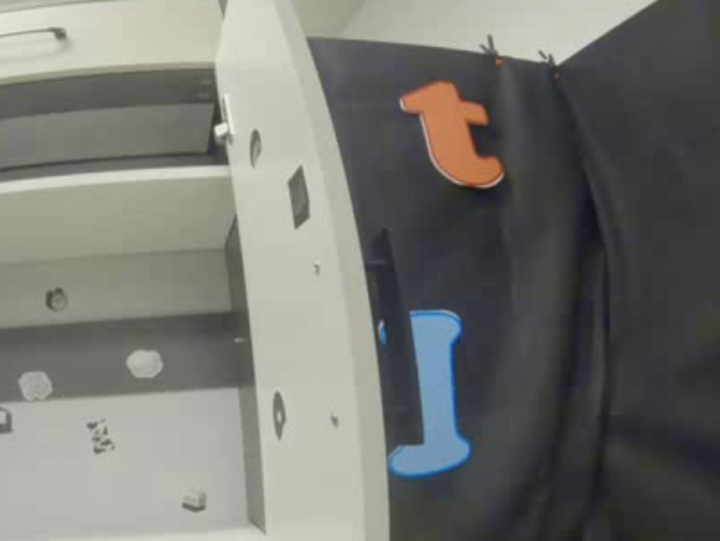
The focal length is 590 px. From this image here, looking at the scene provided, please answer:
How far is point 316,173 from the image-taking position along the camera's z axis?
34.9 centimetres

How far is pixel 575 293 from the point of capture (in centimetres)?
107.0

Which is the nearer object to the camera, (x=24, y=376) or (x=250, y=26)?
(x=250, y=26)

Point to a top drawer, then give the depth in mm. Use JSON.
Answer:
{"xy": [26, 49], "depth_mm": 568}

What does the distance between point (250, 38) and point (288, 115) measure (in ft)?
0.460

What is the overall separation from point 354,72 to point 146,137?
1.750ft

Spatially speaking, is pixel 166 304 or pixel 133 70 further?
pixel 166 304

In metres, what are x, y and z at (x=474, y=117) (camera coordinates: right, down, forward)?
(0.257, -0.360, 1.159)

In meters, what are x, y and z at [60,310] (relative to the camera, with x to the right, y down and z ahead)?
(-0.424, 0.055, 0.737)

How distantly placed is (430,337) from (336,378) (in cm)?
68.5

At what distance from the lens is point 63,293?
746 millimetres

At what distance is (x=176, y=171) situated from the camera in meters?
0.579

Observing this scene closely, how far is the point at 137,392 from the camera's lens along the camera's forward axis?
74.5cm

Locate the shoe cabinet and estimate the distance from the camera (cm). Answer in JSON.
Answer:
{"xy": [51, 211], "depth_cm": 58.0}

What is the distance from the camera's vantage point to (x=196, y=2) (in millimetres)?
657

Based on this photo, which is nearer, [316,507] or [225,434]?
[316,507]

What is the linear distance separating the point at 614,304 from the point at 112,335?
92.5cm

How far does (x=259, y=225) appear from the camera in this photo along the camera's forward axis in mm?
503

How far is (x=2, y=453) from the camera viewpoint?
2.100 feet
